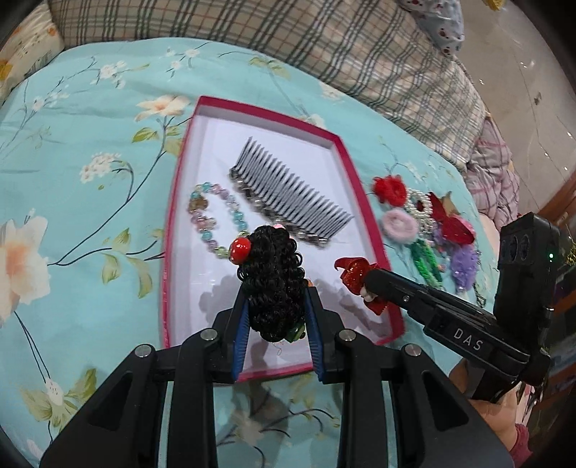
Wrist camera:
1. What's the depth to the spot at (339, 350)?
Looks like 7.3 cm.
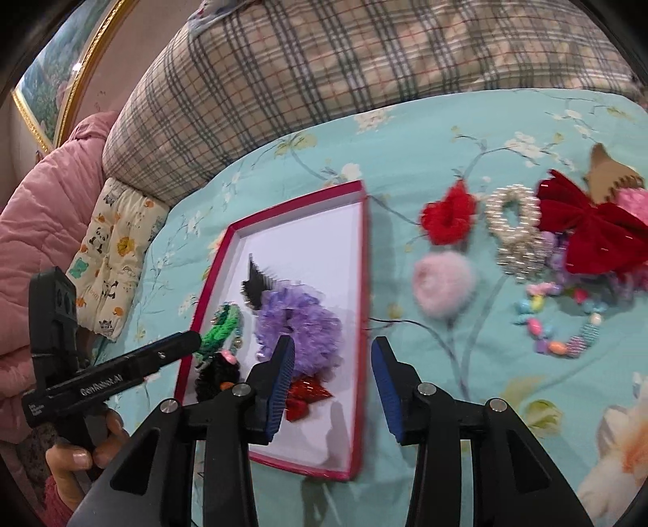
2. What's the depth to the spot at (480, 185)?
Looks like 19.6 cm.
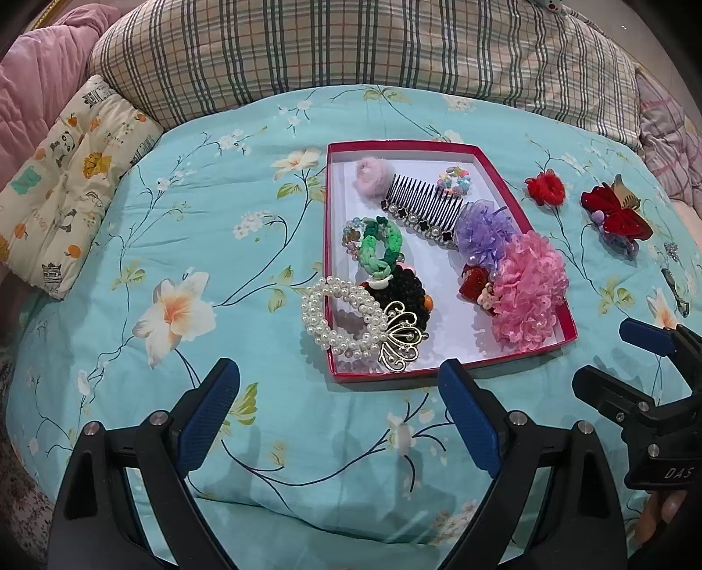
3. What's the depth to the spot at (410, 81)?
Looks like 37.3 cm.
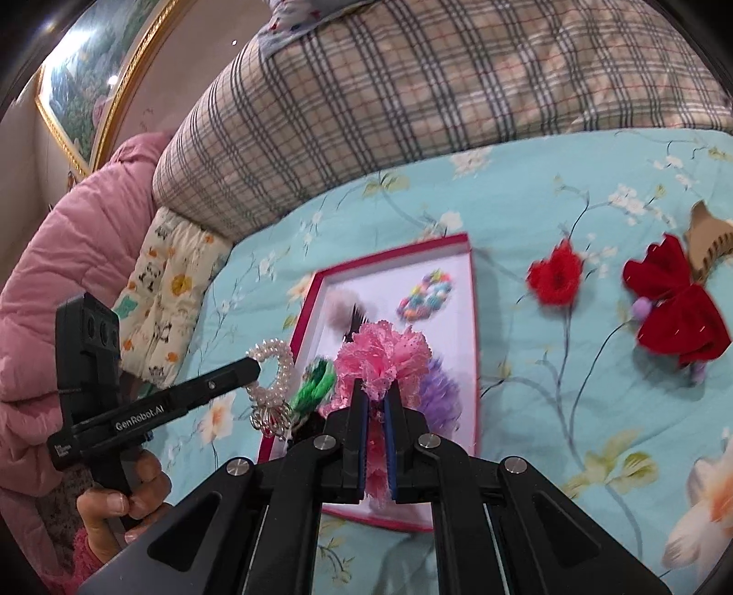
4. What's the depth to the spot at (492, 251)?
Looks like 28.5 cm.
